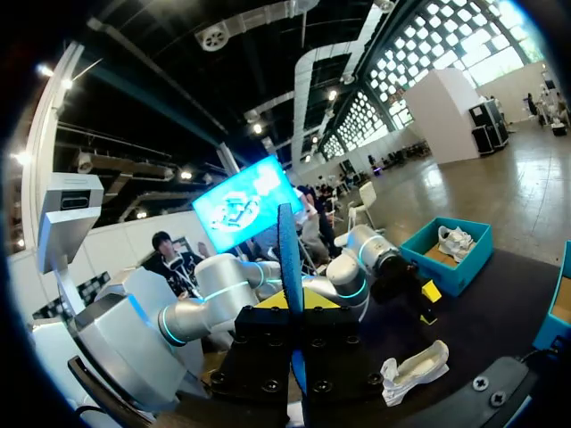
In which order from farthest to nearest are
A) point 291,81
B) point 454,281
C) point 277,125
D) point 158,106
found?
point 277,125 > point 291,81 > point 158,106 > point 454,281

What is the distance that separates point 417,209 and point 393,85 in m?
5.169

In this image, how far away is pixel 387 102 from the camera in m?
5.830

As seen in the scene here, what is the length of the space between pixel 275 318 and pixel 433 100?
19.712ft

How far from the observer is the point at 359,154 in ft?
23.837

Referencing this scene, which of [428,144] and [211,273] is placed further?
[428,144]

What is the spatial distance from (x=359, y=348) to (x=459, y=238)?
85.2cm

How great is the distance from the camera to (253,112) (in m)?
5.469

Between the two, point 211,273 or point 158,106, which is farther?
point 158,106

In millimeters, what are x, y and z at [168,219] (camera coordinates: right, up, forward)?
(-2764, -13, 3310)

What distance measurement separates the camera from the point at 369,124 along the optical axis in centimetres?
683.0

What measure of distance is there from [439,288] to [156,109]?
5.475 m

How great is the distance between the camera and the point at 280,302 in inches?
3.89

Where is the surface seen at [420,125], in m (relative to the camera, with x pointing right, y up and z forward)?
(3.987, 3.059, 4.591)

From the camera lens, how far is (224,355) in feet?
6.153

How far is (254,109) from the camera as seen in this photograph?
210.85 inches

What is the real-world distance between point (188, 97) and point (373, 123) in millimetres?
6857

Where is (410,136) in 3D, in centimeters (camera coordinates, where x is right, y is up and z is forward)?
(437.1, 319.5, 582.5)

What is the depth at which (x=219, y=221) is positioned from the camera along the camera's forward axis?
6.035 feet

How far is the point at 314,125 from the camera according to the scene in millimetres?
7284

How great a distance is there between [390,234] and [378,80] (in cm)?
638.7

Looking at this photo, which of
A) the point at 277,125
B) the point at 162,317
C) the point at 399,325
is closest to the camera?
the point at 162,317

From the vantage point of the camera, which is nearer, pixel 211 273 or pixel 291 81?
pixel 211 273
